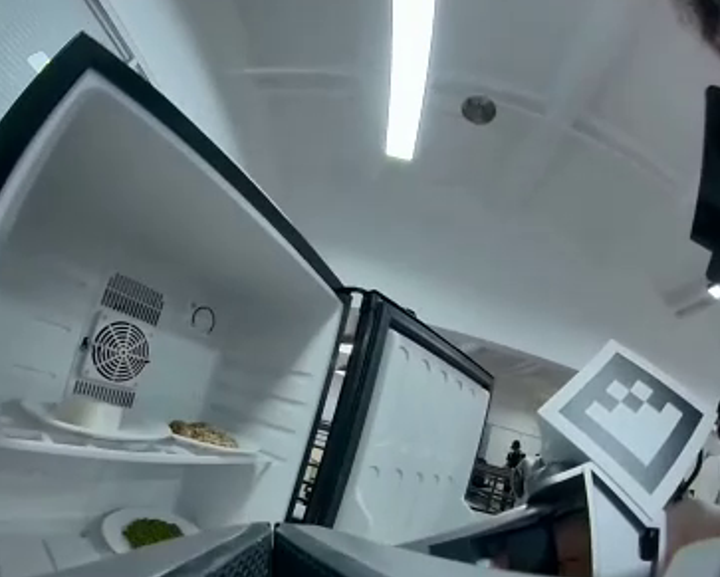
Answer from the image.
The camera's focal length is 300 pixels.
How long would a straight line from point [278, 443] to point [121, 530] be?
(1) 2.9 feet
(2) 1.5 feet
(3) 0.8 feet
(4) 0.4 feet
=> (3)
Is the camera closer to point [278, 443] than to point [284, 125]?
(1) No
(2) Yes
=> (2)
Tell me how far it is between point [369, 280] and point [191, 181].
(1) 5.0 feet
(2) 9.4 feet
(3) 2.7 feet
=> (2)
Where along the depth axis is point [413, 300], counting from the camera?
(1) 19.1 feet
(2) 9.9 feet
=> (2)
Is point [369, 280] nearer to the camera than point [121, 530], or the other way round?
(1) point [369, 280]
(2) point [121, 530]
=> (2)
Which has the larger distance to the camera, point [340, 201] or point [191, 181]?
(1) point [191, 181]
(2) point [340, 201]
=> (2)
